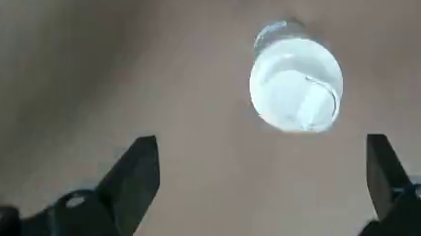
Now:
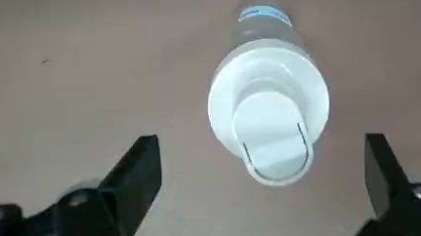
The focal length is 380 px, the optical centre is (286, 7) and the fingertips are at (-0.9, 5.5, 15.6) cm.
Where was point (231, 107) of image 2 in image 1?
[263, 94]
